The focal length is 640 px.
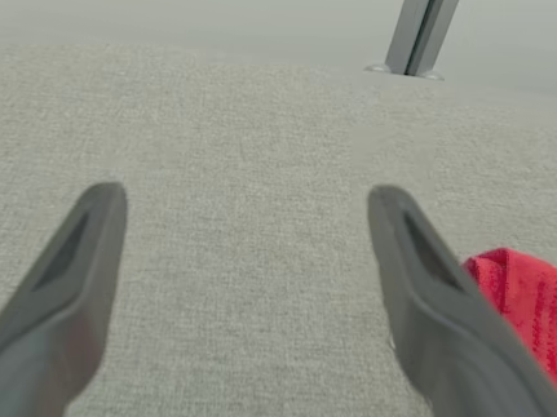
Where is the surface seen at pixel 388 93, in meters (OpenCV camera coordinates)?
(0.079, -0.083, 0.455)

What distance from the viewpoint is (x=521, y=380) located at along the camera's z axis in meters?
0.07

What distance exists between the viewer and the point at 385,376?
0.25 metres

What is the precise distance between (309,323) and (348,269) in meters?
0.04

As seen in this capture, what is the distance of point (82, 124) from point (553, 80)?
661 mm

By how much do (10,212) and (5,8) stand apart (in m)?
0.55

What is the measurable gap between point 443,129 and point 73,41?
0.899 ft

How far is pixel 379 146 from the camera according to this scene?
0.38 meters

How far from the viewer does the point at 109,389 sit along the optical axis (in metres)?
0.23

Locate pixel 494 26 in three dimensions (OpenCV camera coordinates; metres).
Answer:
(0.264, -0.223, 0.765)

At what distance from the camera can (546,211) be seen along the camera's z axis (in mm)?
349

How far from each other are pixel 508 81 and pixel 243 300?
25.98 inches

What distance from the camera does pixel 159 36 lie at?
0.76 metres

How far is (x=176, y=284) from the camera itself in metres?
0.27

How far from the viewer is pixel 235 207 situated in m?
0.31

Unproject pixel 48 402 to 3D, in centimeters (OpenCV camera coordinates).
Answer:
(-2.6, 2.2, 7.2)

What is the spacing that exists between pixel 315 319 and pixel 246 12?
0.56 metres

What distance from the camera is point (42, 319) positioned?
0.247 ft
